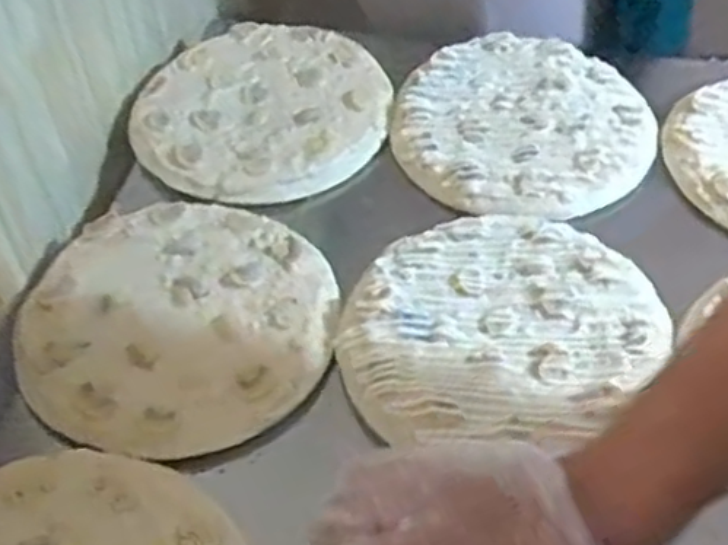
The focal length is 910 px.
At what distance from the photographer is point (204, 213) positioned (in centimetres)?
63.8

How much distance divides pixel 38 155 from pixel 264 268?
7.77 inches

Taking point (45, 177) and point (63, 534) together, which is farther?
point (45, 177)

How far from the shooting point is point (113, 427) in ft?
1.710

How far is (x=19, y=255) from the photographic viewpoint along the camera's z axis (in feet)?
2.033

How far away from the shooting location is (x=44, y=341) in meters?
0.561

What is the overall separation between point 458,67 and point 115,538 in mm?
447

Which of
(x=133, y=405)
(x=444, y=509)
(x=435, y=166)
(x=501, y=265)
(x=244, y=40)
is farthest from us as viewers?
(x=244, y=40)

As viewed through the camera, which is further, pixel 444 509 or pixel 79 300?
pixel 79 300

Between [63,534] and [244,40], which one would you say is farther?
[244,40]

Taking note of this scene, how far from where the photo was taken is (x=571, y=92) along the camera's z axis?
70.5 centimetres

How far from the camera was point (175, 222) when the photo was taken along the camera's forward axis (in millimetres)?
629

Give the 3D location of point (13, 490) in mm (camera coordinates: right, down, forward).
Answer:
(-185, 115, 485)

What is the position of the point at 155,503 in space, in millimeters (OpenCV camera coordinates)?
(-111, 123, 485)

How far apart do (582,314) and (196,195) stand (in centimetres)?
28.7

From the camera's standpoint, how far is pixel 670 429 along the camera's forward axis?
0.294m

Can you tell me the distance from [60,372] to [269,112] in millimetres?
260

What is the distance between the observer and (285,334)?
1.849 feet

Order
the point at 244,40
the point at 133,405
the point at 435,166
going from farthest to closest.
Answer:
the point at 244,40, the point at 435,166, the point at 133,405

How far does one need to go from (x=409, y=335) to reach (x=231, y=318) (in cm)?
11.4

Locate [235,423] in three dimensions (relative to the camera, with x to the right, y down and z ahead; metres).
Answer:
(-0.074, 0.087, 0.528)

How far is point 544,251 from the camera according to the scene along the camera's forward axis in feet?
1.932

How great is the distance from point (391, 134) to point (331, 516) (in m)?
0.433
